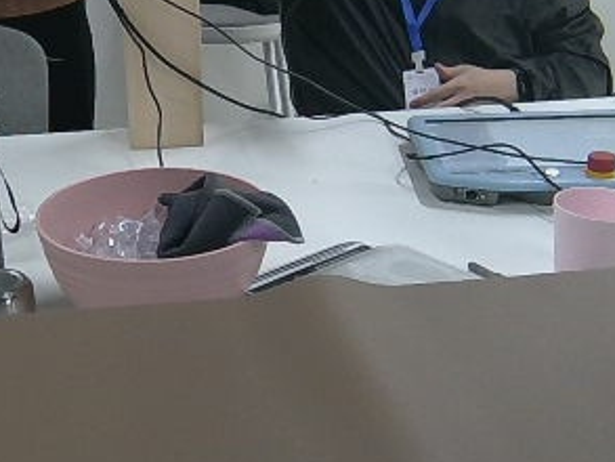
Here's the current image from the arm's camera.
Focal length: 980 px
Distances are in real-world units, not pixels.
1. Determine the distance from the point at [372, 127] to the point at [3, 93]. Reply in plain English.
Just about 50.2 cm.
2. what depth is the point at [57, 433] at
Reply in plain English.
Maybe 50.4 cm.
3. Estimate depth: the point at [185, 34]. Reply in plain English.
116.8 cm or so.
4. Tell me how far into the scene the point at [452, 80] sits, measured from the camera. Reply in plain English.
155.4 cm, roughly.
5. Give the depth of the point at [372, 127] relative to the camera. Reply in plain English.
Somewhere near 130.7 cm.
